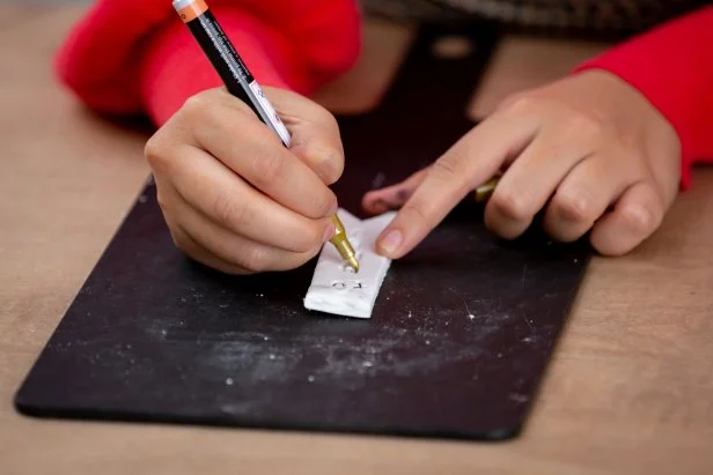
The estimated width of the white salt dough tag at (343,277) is twenty-eight millimetres.
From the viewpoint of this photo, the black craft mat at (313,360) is six hundred thirty-two millimetres away.
